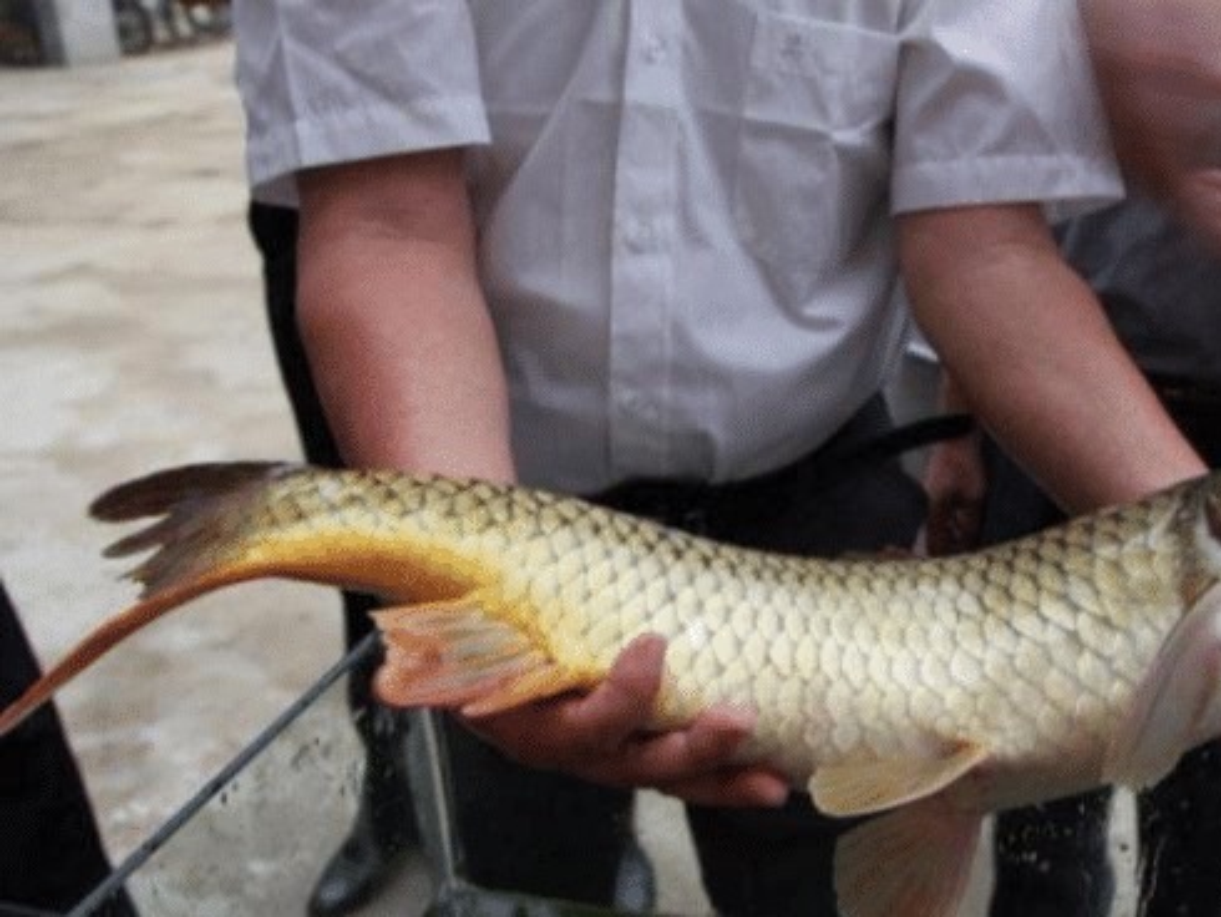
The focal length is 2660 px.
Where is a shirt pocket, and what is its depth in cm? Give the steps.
Position in the image: (813, 140)
Endpoints: (793, 277), (828, 23)
Apparent span = sqrt((828 - 793)^2 + (277 - 23)^2) = 256 px
True span ≈ 13.5 cm
Depth = focal length * true span / apparent span = 2660 * 13.5 / 256 = 140.3 cm
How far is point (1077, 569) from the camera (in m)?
1.272
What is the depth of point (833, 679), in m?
1.265
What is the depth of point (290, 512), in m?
1.221
